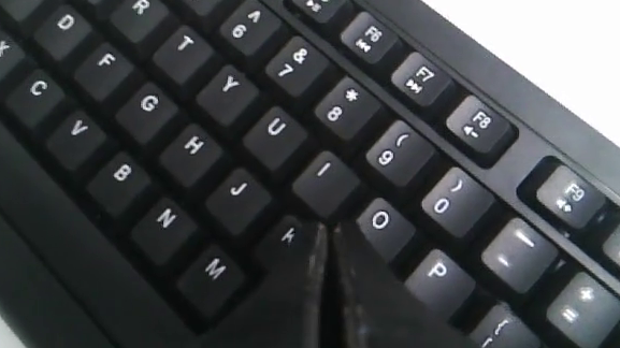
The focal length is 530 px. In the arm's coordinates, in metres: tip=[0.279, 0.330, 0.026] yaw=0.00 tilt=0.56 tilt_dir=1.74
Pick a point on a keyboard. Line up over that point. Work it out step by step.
Keyboard: pixel (196, 91)
Spot straight below the gripper: (332, 283)
Error right in the picture ≈ -0.040 m
Error up in the picture ≈ 0.052 m
Picture right, in the arm's axes = (cos(yaw), sin(yaw)) = (cos(0.00), sin(0.00)) = (1.000, 0.000)
Picture up, in the arm's axes = (-sin(yaw), cos(yaw)) = (0.000, 1.000)
Move = error right × picture right + error up × picture up = -0.040 × (1.000, 0.000) + 0.052 × (0.000, 1.000) = (-0.040, 0.052) m
Goal = tip + move = (0.279, 0.330) + (-0.040, 0.052) = (0.239, 0.382) m
Length of the move = √((-0.040)² + 0.052²) = 0.066 m
Lined up to begin with (within 0.02 m)? 0.066 ≥ 0.02, so no
